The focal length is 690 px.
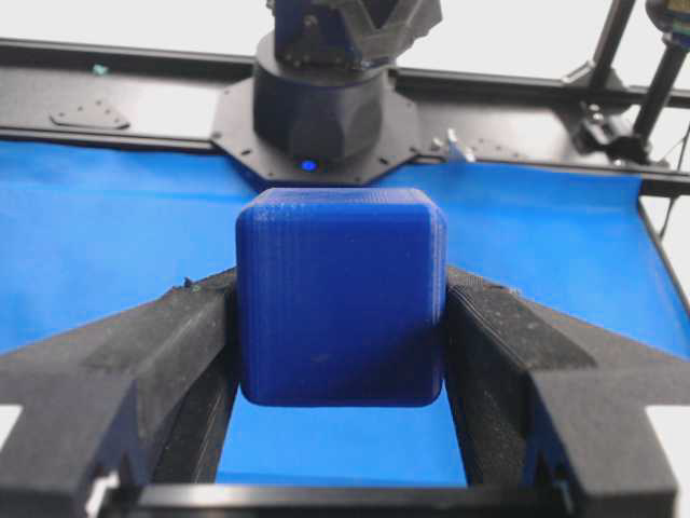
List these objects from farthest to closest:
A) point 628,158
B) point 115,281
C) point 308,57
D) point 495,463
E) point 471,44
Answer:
point 471,44
point 628,158
point 308,57
point 115,281
point 495,463

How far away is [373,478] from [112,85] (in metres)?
0.515

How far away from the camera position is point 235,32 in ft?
2.775

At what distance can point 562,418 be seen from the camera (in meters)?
0.088

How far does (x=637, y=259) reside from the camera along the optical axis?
59.3 centimetres

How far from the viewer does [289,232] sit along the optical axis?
135 millimetres

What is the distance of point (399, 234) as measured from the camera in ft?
0.441

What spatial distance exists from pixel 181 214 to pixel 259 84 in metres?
0.135

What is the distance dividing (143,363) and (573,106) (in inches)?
29.91

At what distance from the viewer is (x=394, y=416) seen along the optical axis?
46.3cm

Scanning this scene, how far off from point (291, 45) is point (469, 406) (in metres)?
0.506

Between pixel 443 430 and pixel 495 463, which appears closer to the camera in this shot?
pixel 495 463

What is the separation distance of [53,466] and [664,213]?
2.185 ft

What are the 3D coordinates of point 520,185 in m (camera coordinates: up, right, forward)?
(0.064, 0.172, 0.635)

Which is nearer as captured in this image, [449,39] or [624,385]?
[624,385]

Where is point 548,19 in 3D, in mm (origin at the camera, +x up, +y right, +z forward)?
(315, 288, 920)

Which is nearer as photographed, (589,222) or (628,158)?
(589,222)

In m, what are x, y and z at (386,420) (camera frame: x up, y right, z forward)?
(-0.111, 0.035, 0.460)

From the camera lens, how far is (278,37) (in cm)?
59.2

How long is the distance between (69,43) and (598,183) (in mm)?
583

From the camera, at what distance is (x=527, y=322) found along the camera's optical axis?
4.50 inches

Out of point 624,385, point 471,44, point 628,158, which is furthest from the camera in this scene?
point 471,44

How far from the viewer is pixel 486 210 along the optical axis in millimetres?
625
